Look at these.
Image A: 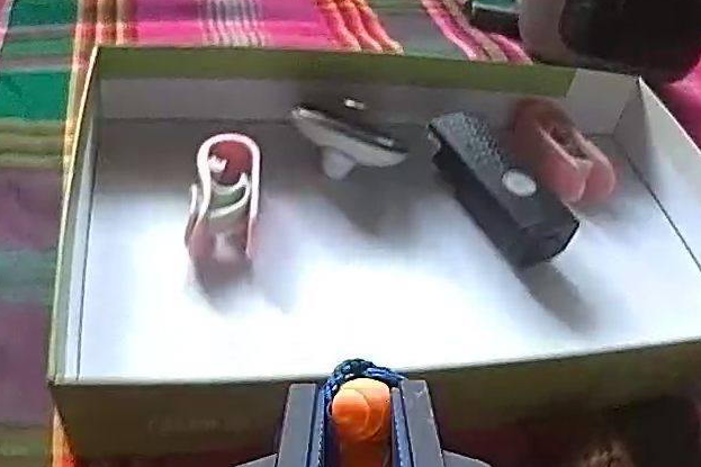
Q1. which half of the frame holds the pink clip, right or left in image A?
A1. right

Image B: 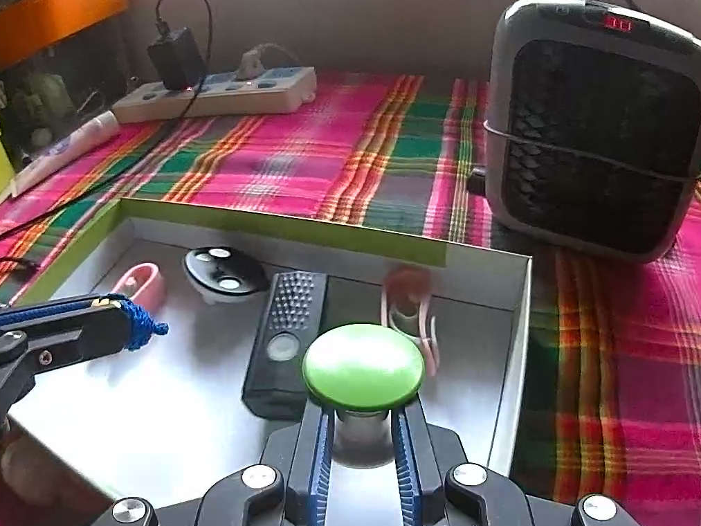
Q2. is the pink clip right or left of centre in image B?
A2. left

